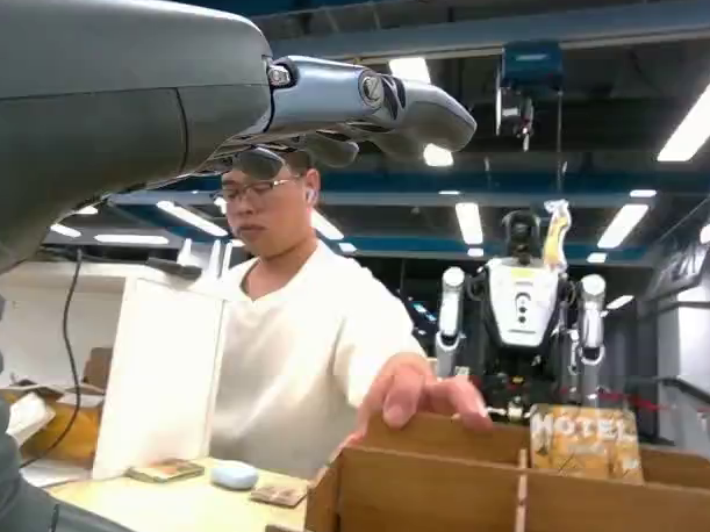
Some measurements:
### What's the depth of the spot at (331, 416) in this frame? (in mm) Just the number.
848

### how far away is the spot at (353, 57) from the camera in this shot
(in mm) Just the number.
2683

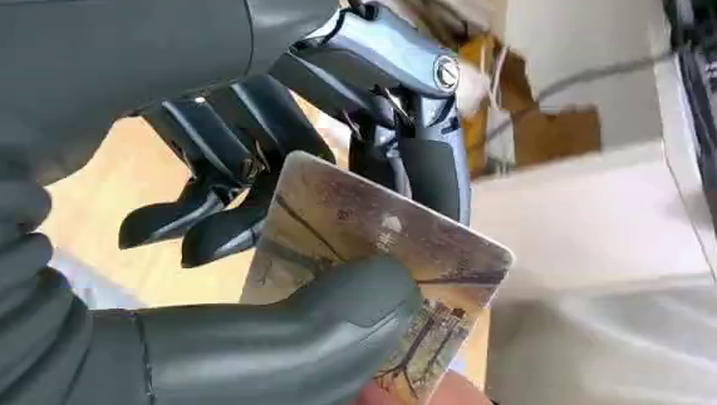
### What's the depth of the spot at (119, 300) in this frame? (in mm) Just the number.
290

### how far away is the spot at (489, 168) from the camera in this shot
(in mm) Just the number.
510

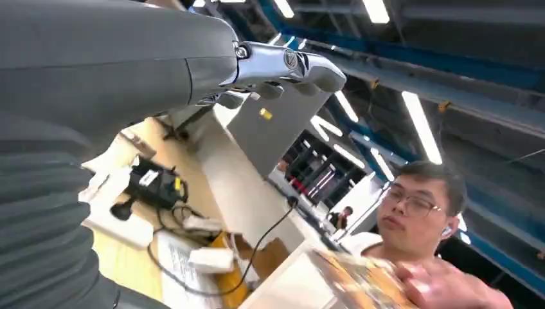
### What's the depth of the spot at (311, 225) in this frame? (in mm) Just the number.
560

